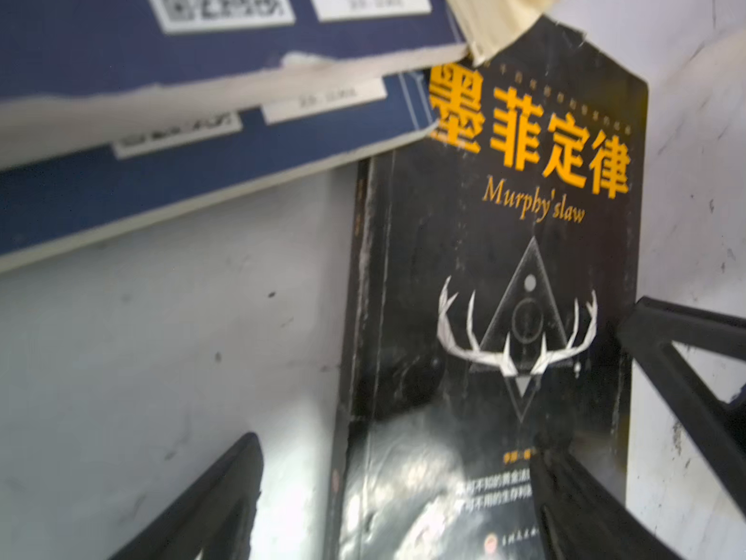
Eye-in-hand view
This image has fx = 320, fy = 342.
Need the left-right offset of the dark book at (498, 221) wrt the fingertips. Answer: 3.9 cm right
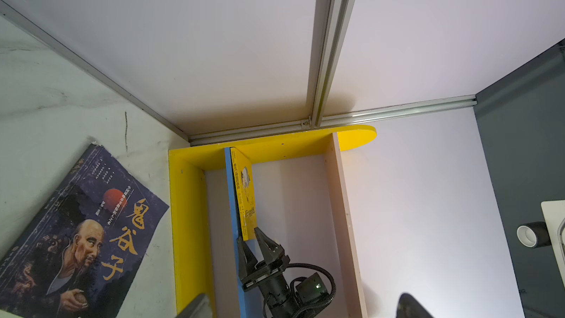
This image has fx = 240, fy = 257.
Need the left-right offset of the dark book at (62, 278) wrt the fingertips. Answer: 26.9 cm left
